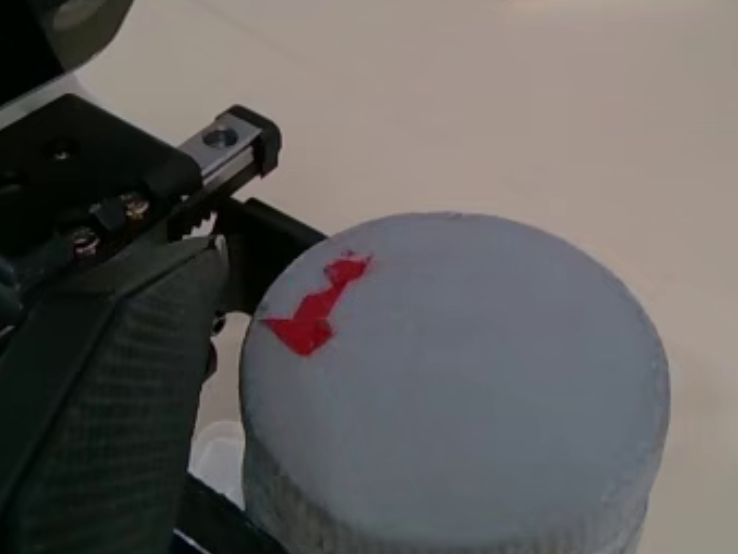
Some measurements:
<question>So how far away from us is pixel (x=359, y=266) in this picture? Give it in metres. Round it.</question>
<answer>About 0.12 metres.</answer>
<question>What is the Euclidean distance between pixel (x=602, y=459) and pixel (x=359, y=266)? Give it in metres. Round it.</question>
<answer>It's about 0.04 metres.</answer>
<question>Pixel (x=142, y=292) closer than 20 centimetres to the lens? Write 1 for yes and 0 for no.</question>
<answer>1</answer>
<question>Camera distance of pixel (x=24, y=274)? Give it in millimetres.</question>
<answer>It's roughly 128 millimetres from the lens.</answer>
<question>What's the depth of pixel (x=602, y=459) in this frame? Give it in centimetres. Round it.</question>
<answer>It's about 10 centimetres away.</answer>
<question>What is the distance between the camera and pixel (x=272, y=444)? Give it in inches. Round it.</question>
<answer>4 inches from the camera.</answer>
